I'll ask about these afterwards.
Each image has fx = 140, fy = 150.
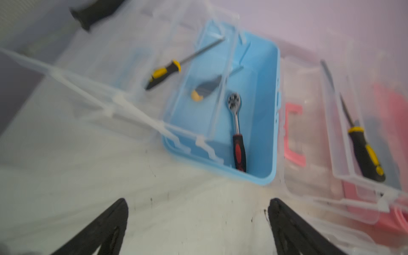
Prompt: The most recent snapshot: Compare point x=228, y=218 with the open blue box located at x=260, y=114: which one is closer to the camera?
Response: Point x=228, y=218.

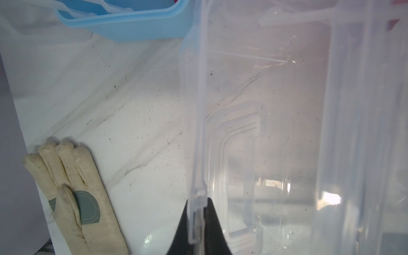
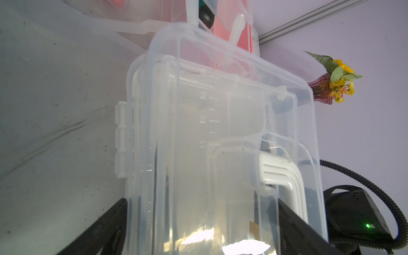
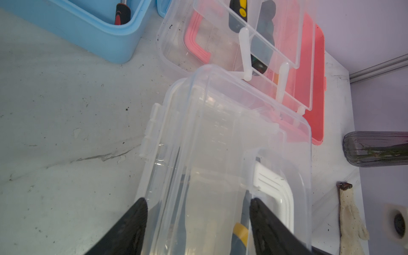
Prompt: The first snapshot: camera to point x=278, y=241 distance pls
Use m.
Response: 0.085 m.

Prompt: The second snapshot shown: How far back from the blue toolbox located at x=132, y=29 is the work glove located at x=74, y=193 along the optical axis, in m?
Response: 0.103 m.

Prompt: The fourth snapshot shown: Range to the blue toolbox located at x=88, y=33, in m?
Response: 0.146 m.

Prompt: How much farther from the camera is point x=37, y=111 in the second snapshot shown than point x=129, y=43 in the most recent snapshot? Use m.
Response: 0.106 m.

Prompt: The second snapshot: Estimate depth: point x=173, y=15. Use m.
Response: 0.137 m.

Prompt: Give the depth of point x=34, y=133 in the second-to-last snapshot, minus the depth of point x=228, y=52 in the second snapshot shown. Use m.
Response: -0.093 m.

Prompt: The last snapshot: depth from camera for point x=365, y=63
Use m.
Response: 0.544 m.

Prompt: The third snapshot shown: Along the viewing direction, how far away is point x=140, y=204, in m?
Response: 0.092 m.

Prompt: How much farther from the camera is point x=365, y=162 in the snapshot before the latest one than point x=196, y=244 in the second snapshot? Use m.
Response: 0.444 m.

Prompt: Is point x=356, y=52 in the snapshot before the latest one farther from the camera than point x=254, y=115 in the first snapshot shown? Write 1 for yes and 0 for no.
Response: 1

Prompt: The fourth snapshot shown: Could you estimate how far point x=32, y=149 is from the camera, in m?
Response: 0.146 m.

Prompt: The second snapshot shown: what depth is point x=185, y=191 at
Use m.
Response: 0.241 m.

